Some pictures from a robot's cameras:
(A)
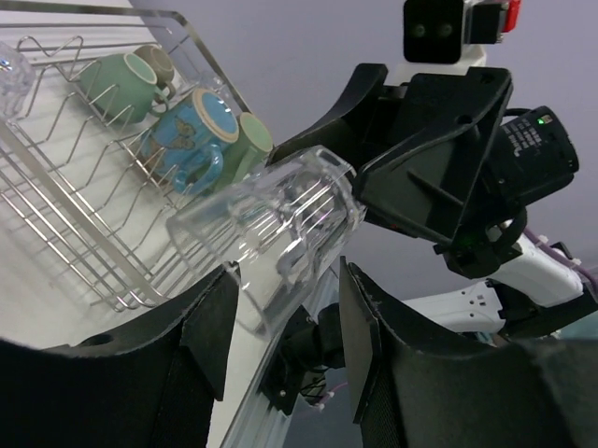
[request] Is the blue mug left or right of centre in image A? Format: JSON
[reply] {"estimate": "left"}
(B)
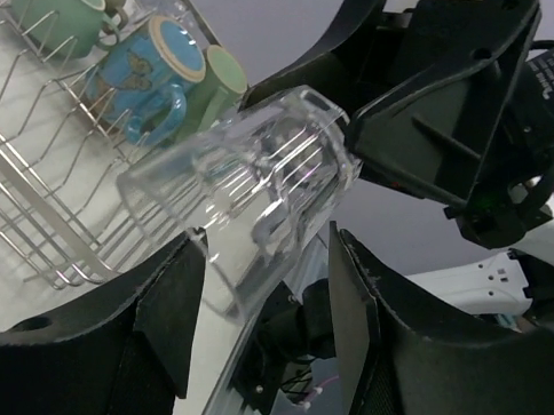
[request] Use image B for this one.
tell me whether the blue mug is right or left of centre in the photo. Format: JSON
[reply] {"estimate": "left"}
